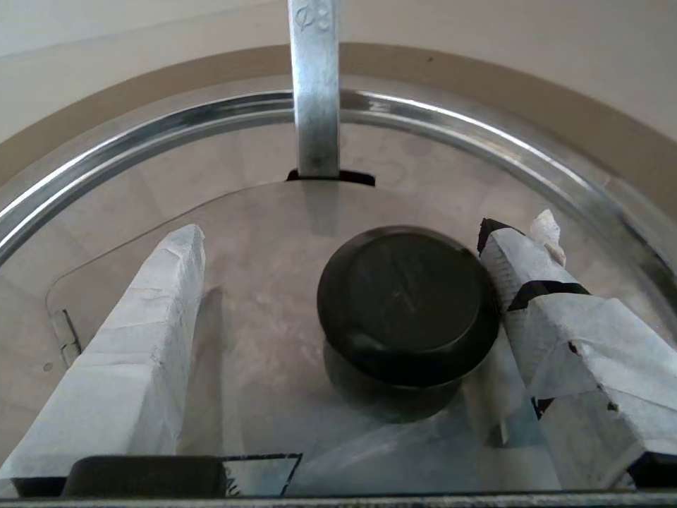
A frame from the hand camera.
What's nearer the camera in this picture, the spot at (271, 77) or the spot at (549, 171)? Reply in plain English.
The spot at (549, 171), by the look of it.
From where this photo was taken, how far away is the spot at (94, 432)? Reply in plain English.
6.6 centimeters, roughly.
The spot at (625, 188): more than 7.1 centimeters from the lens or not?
yep
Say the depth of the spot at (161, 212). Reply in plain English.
15.4 centimeters, roughly.
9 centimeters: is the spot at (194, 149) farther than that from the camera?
yep
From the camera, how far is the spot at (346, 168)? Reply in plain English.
Roughly 16.3 centimeters.
